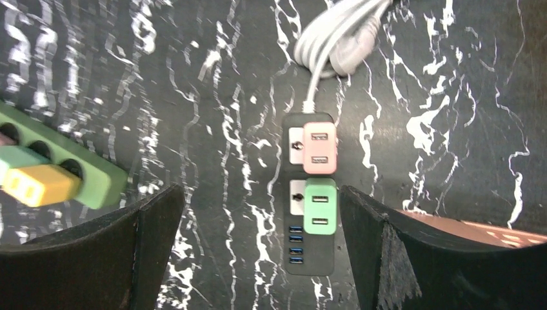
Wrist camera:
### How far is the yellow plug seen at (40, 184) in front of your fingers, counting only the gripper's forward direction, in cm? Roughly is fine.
about 7 cm

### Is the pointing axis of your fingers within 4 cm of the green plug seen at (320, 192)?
no

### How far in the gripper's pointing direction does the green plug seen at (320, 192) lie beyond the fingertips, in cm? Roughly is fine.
about 4 cm

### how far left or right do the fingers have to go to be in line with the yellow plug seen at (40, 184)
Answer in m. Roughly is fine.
left: 0.21 m

